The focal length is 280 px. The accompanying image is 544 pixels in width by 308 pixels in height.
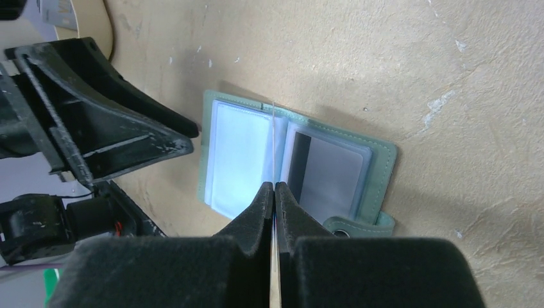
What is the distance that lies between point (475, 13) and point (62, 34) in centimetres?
51.7

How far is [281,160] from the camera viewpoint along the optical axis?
198 millimetres

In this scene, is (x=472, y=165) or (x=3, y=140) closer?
(x=472, y=165)

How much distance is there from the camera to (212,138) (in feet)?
0.755

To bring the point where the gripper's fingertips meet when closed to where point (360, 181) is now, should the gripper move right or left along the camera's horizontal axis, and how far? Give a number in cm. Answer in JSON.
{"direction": "right", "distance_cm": 5.0}

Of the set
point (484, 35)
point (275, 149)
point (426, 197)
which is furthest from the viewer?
point (275, 149)

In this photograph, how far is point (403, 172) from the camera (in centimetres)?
15.0

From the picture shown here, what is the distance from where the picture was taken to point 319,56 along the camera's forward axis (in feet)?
0.570

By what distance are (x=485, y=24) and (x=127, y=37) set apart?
379mm

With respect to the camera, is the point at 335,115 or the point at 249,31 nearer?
the point at 335,115

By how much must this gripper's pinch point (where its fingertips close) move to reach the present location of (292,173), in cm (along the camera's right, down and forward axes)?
(1.2, -0.5, 4.3)

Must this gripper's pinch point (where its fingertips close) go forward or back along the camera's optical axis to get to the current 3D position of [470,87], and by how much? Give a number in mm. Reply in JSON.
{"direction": "back", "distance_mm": 25}

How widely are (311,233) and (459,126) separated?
9.7 cm

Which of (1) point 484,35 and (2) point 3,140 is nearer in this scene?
(1) point 484,35

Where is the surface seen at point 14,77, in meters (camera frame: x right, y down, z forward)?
(-0.170, -0.052, 0.178)

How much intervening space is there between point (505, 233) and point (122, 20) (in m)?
0.437

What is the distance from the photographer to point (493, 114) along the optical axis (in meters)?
0.120

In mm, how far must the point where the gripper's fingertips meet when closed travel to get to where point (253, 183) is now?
69

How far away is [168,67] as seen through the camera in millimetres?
298

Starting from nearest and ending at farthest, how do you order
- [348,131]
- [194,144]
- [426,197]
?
[426,197]
[348,131]
[194,144]

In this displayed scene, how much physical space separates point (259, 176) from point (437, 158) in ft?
0.391

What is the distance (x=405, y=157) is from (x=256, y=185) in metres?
0.109

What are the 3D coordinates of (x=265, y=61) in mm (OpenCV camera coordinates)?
(-9, -72, 204)

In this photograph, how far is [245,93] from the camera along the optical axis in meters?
0.223

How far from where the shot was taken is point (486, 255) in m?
0.130

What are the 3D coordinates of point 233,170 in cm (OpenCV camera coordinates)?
(-3.5, 0.9, 22.5)

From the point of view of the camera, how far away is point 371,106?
157mm
